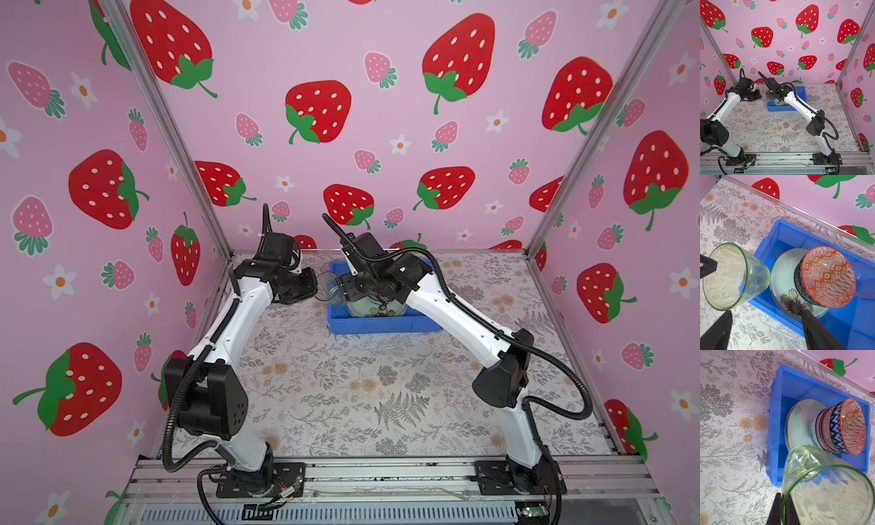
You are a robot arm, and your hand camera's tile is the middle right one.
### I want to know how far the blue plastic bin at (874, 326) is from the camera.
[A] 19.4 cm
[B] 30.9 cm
B

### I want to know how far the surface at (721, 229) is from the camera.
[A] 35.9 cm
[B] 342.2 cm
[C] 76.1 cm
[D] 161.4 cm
A

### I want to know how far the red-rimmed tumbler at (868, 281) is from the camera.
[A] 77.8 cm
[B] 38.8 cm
B

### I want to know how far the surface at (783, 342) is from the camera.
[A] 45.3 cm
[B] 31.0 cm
B

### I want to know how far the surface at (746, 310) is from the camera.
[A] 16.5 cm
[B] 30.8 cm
B

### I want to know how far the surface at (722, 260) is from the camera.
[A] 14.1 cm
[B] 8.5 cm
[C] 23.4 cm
A

